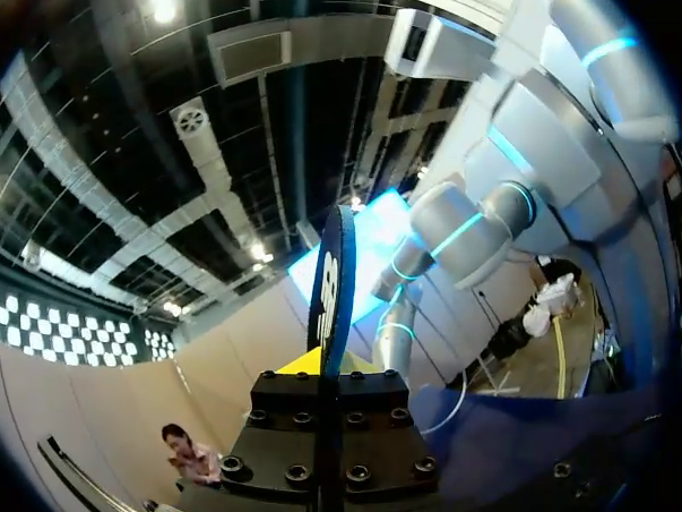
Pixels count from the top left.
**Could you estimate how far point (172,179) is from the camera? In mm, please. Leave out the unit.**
4072

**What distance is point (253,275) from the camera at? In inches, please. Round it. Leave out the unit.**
322

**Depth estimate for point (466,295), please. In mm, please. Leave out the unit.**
2209

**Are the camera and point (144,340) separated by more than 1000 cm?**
No.

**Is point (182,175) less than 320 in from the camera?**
Yes.

